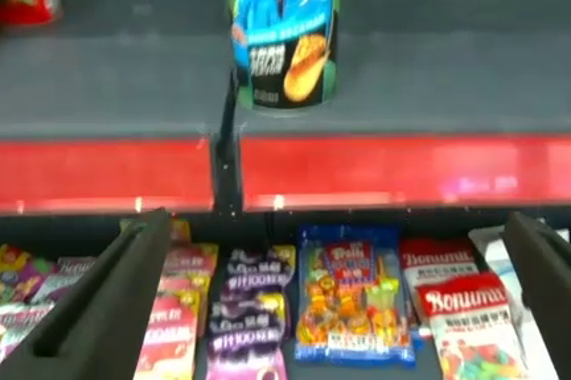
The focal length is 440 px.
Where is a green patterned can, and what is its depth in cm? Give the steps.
Position in the image: (286, 53)
Opposite edges: (234, 54), (335, 54)
Apparent size = 335 - 234 = 101 px
True size ≈ 5.7 cm
Distance from the camera = focal length * true size / apparent size = 440 * 5.7 / 101 = 24.8 cm
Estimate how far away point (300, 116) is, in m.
0.258
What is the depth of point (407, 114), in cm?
25.9
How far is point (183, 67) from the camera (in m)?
0.305
